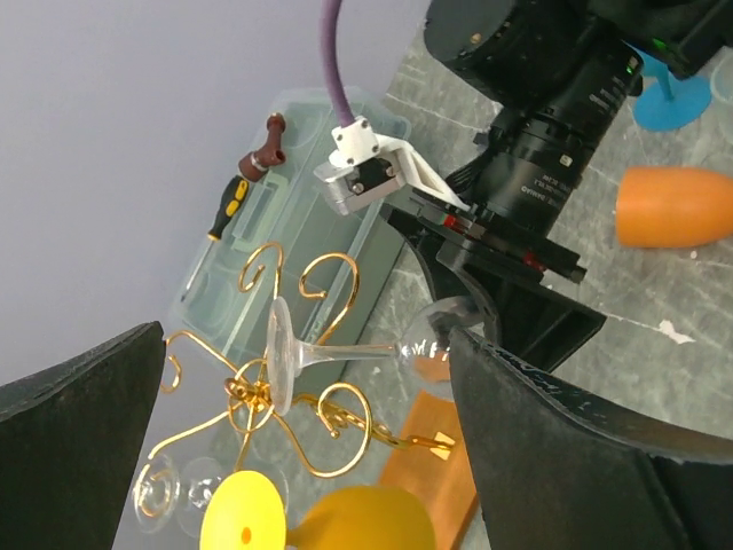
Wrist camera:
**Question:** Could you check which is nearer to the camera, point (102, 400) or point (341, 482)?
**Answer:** point (102, 400)

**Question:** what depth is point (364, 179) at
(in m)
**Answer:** 0.258 m

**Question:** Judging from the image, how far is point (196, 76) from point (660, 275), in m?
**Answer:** 0.648 m

